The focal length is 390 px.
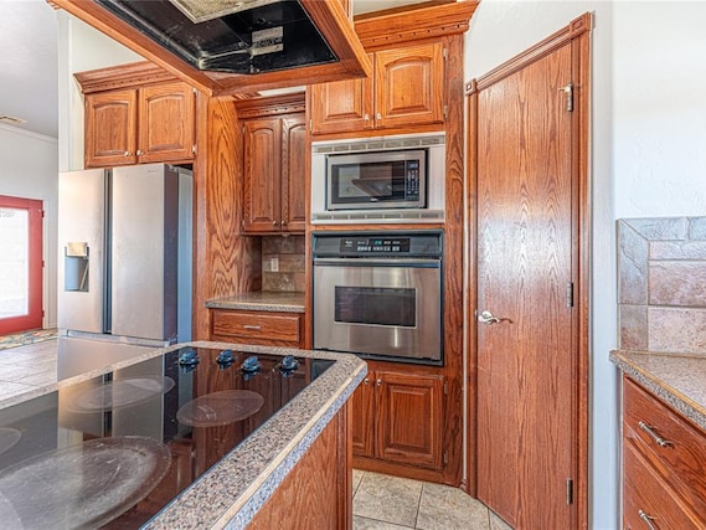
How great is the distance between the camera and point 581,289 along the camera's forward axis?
4.78ft

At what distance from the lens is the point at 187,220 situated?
2510 mm

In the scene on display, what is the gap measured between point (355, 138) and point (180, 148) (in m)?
1.19

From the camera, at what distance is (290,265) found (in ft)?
9.84

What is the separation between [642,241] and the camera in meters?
1.33

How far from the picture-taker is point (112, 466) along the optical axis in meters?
0.61

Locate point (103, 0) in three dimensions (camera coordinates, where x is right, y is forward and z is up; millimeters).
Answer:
(-510, 784, 540)

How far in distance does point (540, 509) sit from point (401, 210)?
1.51 m

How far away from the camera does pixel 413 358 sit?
2.12m

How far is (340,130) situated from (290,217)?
71 centimetres

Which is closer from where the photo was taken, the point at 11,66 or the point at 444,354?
the point at 444,354

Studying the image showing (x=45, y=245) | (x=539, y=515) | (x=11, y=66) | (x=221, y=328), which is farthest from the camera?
(x=45, y=245)

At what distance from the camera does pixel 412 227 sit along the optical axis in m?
2.13

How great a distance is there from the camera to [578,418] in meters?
1.48

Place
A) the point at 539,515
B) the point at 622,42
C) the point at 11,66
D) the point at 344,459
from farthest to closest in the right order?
1. the point at 11,66
2. the point at 539,515
3. the point at 622,42
4. the point at 344,459

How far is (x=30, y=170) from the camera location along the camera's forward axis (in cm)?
547

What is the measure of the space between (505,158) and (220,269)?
1.86 metres

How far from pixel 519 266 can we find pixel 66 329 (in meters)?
2.87

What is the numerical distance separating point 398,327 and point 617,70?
144cm

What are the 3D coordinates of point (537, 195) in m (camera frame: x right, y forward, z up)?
(0.77, 1.65, 0.29)

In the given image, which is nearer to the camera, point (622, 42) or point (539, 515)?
point (622, 42)

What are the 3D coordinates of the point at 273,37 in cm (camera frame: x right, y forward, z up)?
(-20, 98, 57)

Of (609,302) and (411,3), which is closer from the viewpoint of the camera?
(609,302)
